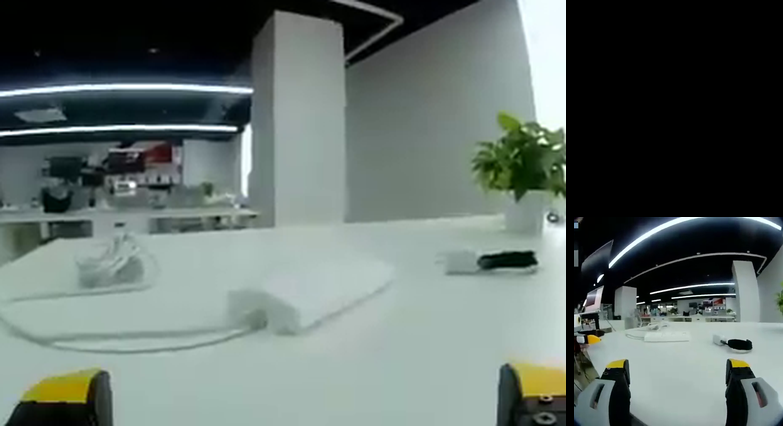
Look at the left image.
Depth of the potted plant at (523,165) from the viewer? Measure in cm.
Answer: 86.2
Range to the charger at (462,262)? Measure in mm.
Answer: 478
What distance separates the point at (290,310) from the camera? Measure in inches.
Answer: 11.9
